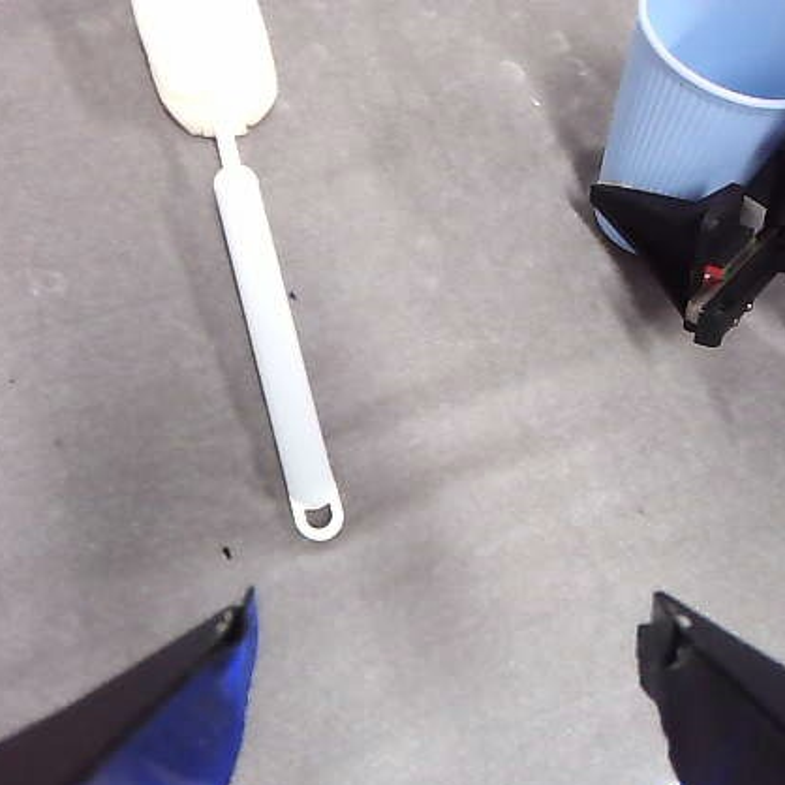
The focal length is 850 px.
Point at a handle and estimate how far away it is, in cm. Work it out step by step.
Location: (237, 186)
Edges: (231, 165), (325, 540)
Apparent size = √((325 - 231)² + (540 - 165)²) = 387 px
True size ≈ 17.0 cm
Depth = focal length · true size / apparent size = 850 · 17.0 / 387 = 37.3 cm
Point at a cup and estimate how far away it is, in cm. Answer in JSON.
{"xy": [708, 121], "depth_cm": 33.6}
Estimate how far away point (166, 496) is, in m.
0.335
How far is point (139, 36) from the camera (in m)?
0.422
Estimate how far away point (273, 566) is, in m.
0.333
